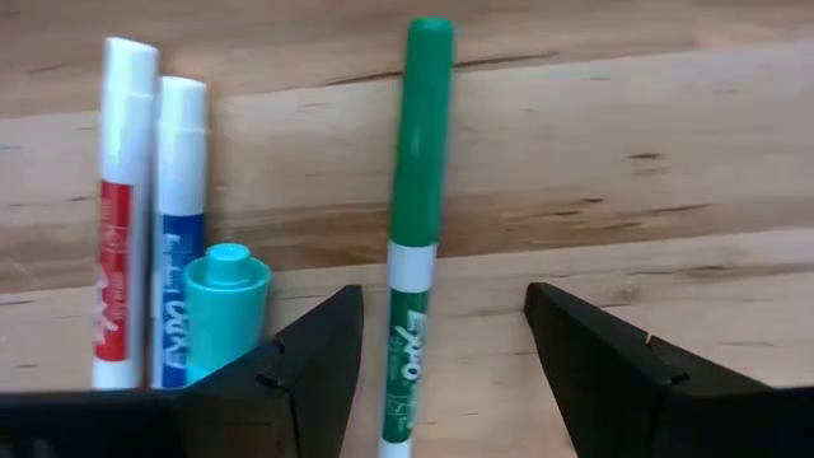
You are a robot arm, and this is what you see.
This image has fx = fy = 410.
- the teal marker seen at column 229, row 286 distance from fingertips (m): 0.05
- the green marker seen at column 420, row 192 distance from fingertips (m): 0.04
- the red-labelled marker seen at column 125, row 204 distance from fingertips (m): 0.08
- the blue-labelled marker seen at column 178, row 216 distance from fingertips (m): 0.07
